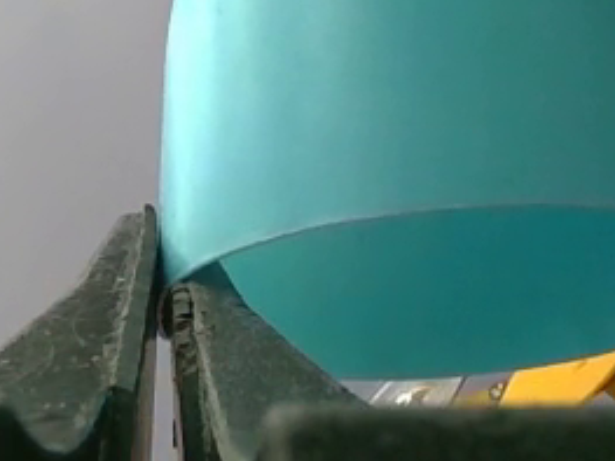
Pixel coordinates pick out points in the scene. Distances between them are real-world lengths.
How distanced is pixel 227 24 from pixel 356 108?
0.03 metres

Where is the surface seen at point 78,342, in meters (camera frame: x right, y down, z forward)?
(-0.024, 0.012, 0.095)

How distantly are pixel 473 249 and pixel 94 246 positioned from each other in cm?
68.8

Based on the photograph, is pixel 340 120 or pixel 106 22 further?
pixel 106 22

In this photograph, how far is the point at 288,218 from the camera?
0.344 feet

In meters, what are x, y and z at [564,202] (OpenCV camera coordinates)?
(0.027, -0.003, 0.102)

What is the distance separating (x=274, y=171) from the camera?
0.11m

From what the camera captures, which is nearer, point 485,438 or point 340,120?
point 485,438

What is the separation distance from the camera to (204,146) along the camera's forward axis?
12.0 centimetres

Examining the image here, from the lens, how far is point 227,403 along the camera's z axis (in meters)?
0.08

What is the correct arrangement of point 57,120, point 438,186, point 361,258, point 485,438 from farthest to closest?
point 57,120
point 361,258
point 438,186
point 485,438

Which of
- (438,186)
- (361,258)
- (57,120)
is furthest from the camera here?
(57,120)

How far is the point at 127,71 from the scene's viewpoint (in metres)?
0.89

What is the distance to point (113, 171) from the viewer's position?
85.3 centimetres

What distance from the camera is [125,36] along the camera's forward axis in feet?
2.94

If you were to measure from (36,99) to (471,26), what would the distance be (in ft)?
2.56

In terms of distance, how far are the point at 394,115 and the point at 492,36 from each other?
16 millimetres

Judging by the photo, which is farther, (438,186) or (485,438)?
(438,186)

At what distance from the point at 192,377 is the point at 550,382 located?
0.844ft

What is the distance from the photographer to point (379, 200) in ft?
0.34

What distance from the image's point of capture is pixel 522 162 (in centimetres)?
10.3

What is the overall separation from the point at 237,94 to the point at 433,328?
0.07 m

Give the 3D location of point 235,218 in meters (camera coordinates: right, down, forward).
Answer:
(-0.009, -0.001, 0.110)
